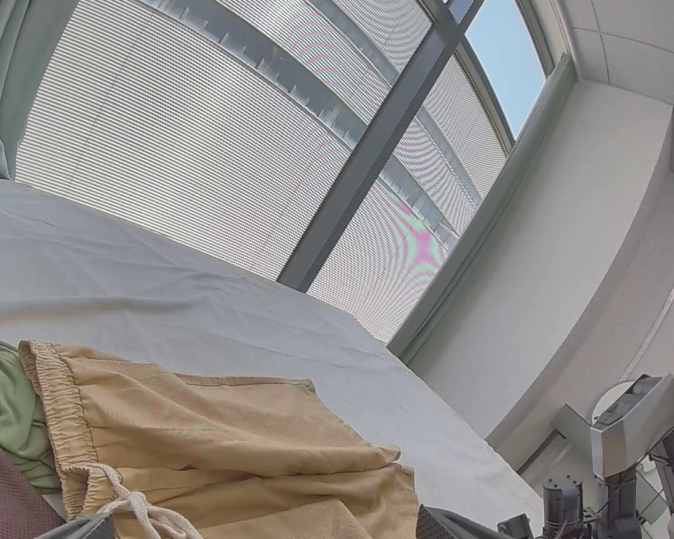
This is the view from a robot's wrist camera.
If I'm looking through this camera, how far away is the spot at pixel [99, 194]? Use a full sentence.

From the viewpoint of this photo, the spot at pixel [99, 194] is 953 mm away.

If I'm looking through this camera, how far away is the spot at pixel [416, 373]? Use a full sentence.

From the viewpoint of this photo, the spot at pixel [416, 373] is 2193 mm away.

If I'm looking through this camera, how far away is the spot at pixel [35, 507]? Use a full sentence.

From the viewpoint of this photo, the spot at pixel [35, 507] is 107 mm away.

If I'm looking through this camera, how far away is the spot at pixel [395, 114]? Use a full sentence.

From the viewpoint of this photo, the spot at pixel [395, 114] is 1582 mm away.

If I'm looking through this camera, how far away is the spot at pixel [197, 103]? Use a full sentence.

From the viewpoint of this photo, the spot at pixel [197, 103] is 1085 mm away.

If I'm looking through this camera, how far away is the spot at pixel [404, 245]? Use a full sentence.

From the viewpoint of this photo, the spot at pixel [404, 245] is 2008 mm away.

